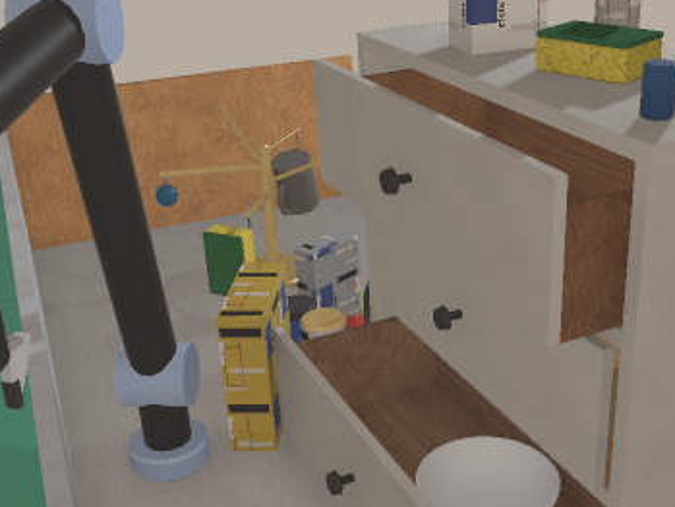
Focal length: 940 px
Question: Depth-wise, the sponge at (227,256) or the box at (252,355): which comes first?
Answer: the box

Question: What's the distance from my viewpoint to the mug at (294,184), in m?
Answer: 1.71 m

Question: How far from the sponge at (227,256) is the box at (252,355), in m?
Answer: 0.38 m

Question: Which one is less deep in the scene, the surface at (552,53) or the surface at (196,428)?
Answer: the surface at (552,53)

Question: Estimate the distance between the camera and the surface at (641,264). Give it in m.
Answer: 0.75 m

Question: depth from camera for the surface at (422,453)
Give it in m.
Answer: 1.21 m

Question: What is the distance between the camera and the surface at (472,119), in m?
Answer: 1.23 m

